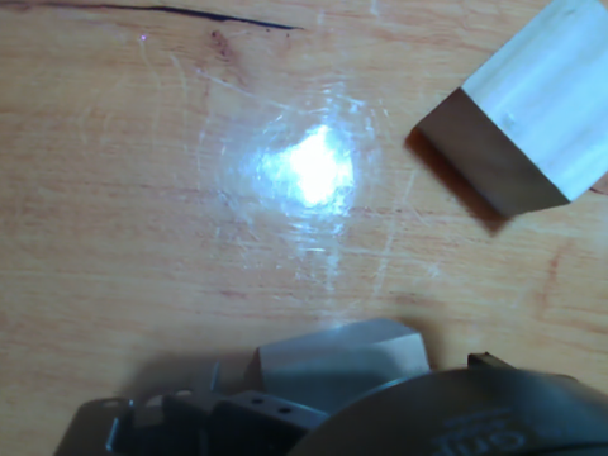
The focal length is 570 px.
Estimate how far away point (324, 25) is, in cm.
26.8
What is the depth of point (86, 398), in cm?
25.8
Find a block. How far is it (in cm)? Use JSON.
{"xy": [533, 128], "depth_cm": 20.8}
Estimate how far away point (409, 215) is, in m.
0.26
